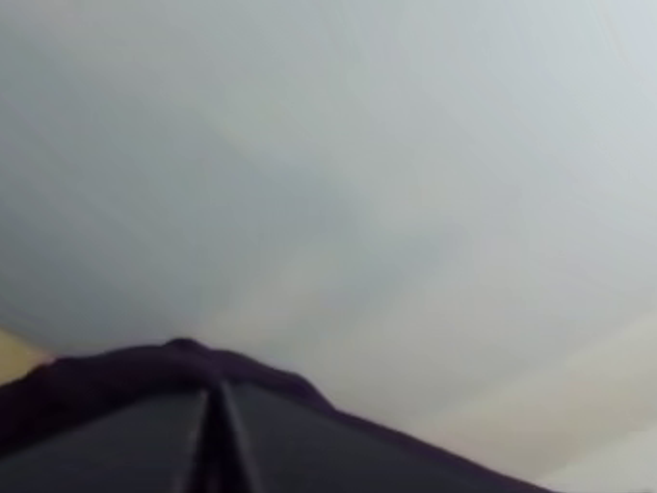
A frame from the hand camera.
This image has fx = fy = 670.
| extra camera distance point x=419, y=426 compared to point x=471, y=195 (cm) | 57 |
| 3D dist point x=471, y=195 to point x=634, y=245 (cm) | 39 |
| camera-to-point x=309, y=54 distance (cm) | 58 |
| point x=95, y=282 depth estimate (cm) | 75 |
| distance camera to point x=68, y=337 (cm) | 83 |
